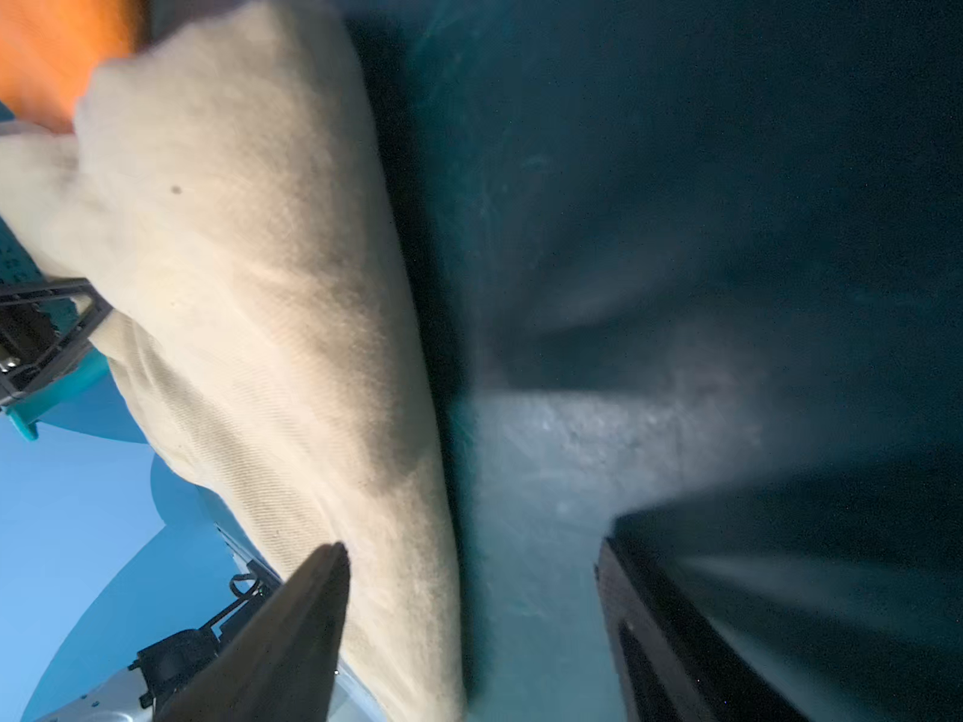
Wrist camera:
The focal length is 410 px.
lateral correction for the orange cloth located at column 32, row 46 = left
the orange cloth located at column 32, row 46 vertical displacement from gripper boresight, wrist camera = 11.5 centimeters up
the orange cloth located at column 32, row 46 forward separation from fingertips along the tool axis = 11.1 centimeters
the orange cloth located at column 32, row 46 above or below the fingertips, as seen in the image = above
